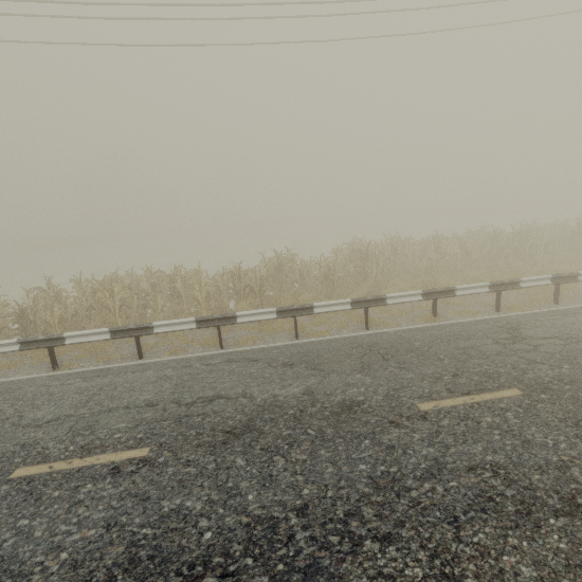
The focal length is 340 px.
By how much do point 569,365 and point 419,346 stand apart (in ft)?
8.91

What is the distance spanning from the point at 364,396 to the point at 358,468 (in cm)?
163

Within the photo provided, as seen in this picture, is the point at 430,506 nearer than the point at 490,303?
Yes

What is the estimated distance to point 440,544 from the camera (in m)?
3.25

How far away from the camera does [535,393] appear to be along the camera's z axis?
533 cm

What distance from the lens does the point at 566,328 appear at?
7.71 meters

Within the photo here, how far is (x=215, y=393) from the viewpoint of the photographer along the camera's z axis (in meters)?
6.41

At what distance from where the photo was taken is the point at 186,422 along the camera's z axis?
557 cm

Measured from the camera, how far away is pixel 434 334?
26.8 ft

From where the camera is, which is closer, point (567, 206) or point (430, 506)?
point (430, 506)

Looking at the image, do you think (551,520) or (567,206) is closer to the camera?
(551,520)

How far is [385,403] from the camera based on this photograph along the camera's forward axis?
18.0 ft

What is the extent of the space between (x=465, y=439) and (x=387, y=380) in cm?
182

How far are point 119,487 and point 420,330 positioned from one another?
705 cm

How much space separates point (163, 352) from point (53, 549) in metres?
5.76

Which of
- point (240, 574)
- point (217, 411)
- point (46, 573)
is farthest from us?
point (217, 411)

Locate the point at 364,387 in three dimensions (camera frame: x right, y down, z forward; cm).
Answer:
(133, 174, 604)

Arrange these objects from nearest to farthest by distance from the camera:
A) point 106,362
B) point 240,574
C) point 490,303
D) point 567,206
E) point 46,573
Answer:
point 240,574, point 46,573, point 106,362, point 490,303, point 567,206

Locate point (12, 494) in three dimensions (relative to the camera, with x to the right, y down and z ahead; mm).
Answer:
(-3481, 2552, 4474)

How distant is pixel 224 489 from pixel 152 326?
5264 millimetres
